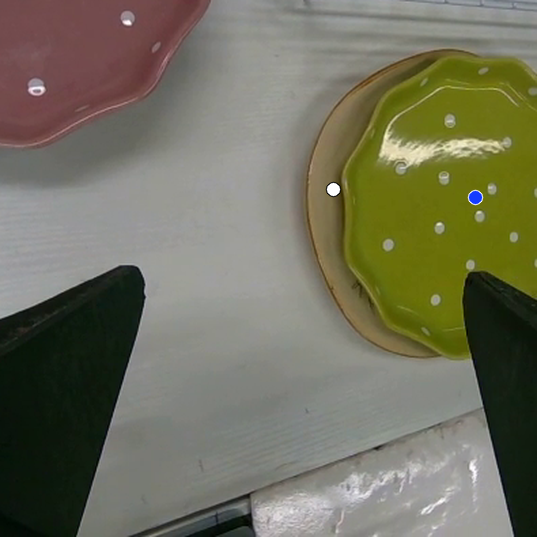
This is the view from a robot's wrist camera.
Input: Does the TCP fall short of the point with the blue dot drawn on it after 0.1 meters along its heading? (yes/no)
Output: yes
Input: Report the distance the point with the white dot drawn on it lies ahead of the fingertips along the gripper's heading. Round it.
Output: 0.13 meters
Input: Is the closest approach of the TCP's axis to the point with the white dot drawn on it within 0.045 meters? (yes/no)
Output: no
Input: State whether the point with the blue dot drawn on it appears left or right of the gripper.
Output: right
